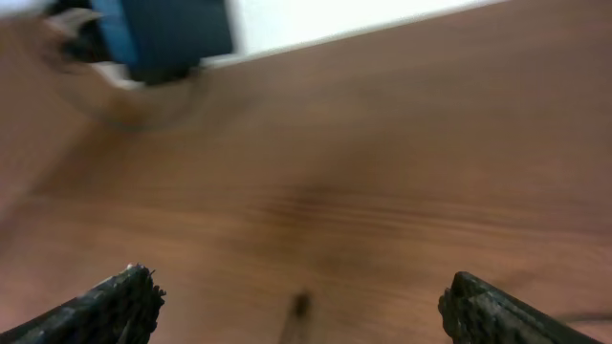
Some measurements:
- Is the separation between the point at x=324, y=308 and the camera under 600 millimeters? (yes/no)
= yes
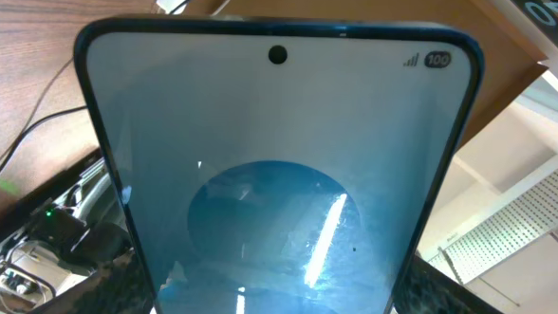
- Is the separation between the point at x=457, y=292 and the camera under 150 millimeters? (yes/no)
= yes
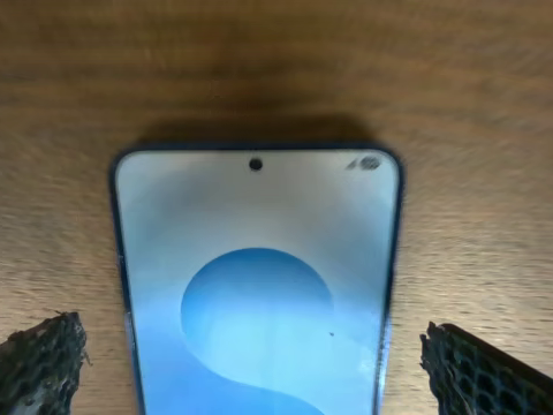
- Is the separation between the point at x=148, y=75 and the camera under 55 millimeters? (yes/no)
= no
